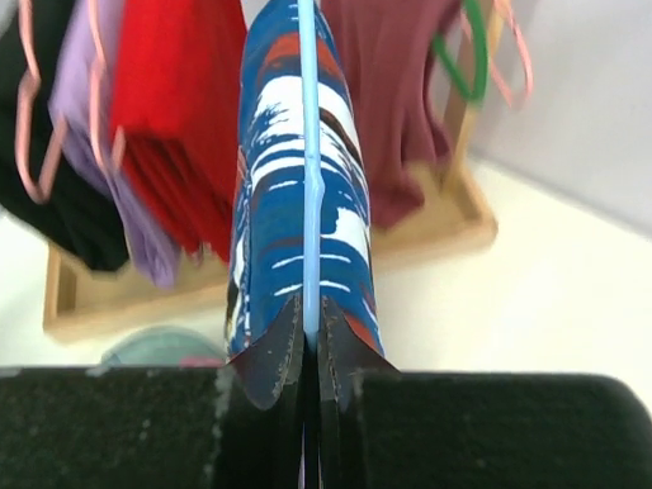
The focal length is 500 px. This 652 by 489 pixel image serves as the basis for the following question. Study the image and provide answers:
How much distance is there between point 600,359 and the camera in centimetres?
58.5

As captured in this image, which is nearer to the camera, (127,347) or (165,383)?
(165,383)

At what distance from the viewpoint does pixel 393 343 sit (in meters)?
0.60

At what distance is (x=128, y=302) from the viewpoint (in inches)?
24.18

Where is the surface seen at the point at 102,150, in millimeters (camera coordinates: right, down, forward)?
(-172, -73, 374)

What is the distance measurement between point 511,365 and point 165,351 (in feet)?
1.31

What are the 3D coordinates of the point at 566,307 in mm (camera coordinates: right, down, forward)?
(296, 77, 618)

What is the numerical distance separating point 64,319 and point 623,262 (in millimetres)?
708

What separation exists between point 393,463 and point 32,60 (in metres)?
0.45

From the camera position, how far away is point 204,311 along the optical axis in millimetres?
616

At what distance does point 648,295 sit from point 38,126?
0.69 meters

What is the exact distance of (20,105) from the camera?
0.37m

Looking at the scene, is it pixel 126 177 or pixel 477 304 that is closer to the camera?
pixel 126 177

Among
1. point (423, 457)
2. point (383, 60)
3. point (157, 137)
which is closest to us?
point (423, 457)

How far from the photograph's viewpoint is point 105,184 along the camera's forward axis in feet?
1.40

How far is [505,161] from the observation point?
0.80 m

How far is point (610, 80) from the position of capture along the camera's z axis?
1.972ft

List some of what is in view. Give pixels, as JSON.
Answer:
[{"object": "trousers", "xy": [283, 214]}]
